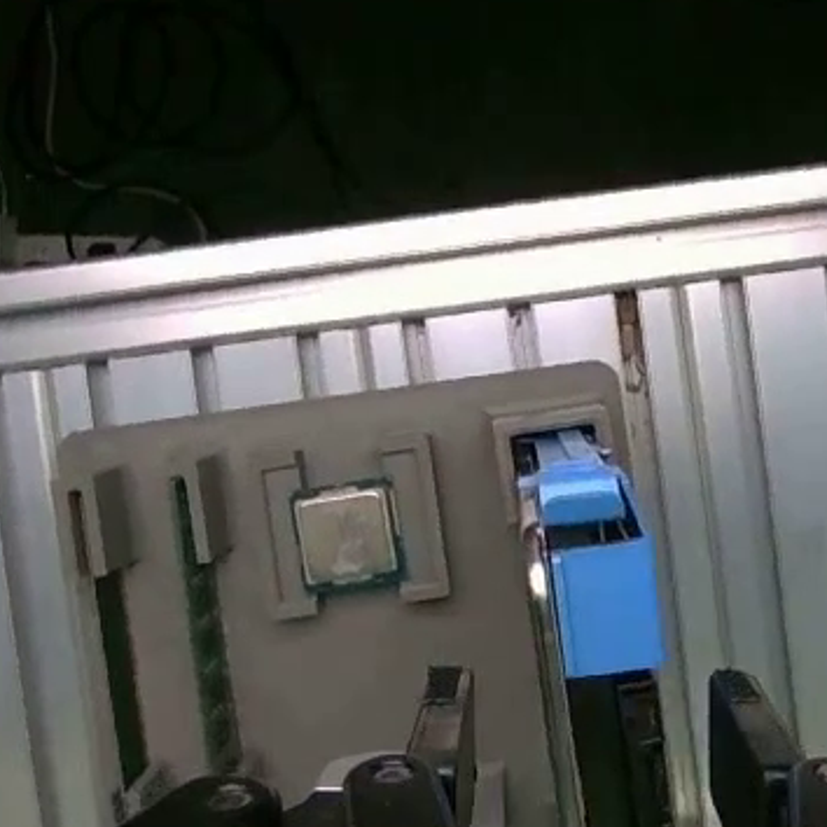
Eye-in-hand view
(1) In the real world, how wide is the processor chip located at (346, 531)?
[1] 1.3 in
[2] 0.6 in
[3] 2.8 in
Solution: [1]
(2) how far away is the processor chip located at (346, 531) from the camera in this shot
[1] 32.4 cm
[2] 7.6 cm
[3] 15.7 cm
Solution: [1]
